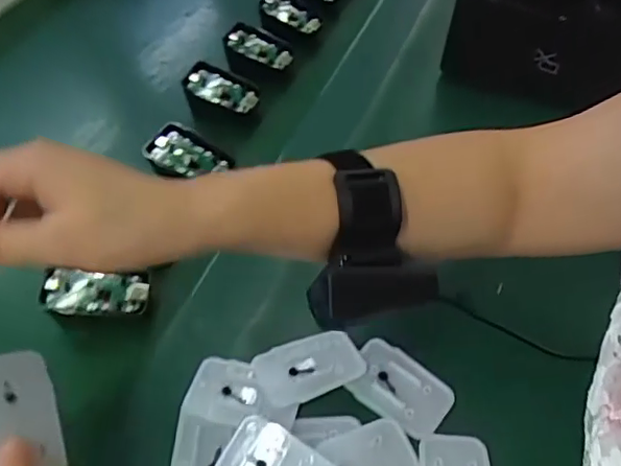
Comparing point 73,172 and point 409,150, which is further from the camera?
point 409,150

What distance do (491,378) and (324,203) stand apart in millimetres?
208

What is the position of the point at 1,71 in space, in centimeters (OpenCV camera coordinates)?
(-34.9, -18.3, 69.1)

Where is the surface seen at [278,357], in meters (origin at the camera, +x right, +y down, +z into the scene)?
(-0.021, 0.084, 0.399)

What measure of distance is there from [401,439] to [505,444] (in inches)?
4.18

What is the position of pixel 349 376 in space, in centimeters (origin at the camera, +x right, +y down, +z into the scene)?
(2.6, 9.5, 39.1)

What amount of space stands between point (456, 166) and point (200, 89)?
11.59 inches

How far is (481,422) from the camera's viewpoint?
426 mm

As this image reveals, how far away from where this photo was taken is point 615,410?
0.755 ft

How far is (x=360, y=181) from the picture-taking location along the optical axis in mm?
316

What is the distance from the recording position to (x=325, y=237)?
1.049 ft

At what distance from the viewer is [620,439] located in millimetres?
225

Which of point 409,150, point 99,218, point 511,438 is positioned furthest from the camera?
point 511,438

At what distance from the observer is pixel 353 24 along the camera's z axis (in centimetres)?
69.5

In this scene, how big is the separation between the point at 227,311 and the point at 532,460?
0.243m

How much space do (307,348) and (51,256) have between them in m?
0.184

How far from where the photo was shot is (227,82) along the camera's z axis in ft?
1.823

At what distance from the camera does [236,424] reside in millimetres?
365

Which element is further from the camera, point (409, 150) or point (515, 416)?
point (515, 416)

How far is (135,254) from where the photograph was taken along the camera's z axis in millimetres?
279

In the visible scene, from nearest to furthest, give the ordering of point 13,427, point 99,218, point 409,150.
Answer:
point 99,218 → point 13,427 → point 409,150

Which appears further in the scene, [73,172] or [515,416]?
[515,416]

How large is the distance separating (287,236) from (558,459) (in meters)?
0.270
